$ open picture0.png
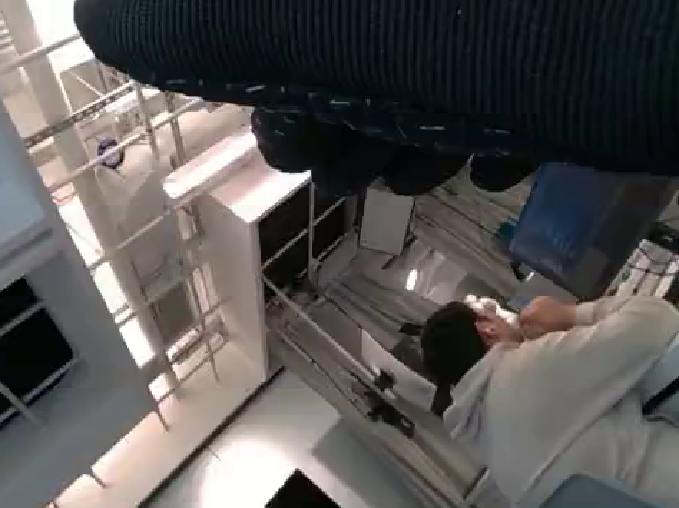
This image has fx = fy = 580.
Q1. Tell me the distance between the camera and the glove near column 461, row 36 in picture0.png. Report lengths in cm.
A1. 6.1

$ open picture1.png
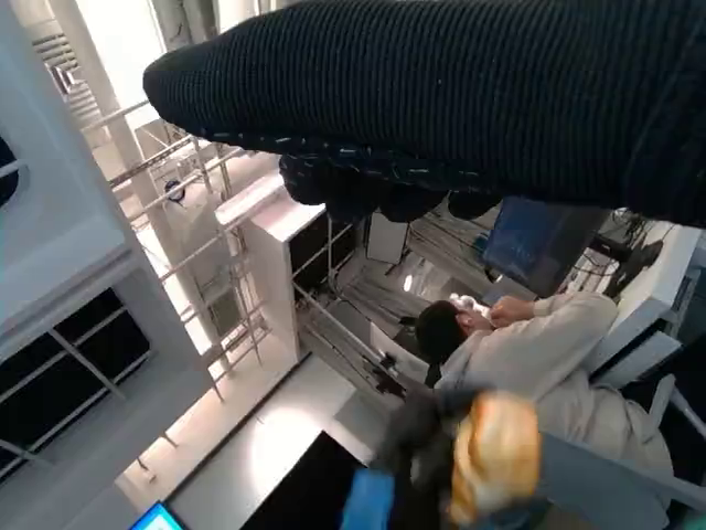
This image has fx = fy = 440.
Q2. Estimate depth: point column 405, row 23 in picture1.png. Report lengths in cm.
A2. 6.6

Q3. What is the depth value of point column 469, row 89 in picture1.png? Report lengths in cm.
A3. 6.3

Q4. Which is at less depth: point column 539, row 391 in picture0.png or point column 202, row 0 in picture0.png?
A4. point column 202, row 0 in picture0.png

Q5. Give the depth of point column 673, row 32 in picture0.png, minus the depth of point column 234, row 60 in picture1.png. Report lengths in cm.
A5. -2.3

